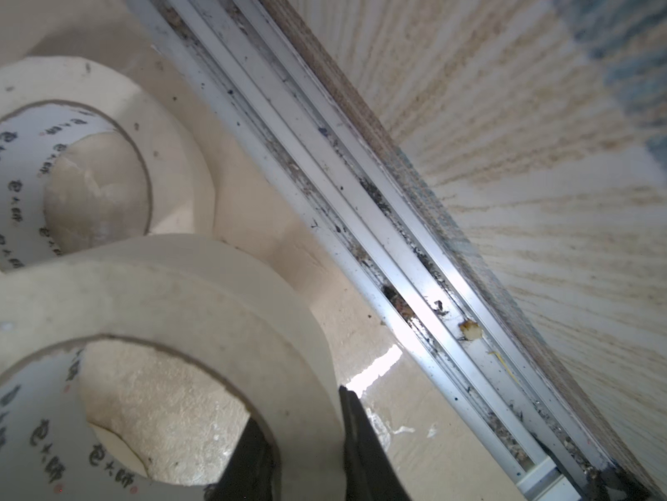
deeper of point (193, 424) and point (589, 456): Point (589, 456).
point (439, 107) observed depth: 12.7 centimetres.
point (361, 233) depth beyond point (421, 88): 6.2 centimetres.
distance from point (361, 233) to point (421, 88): 8.6 centimetres.
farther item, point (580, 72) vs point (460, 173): Point (460, 173).
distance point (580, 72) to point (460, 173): 7.0 centimetres.
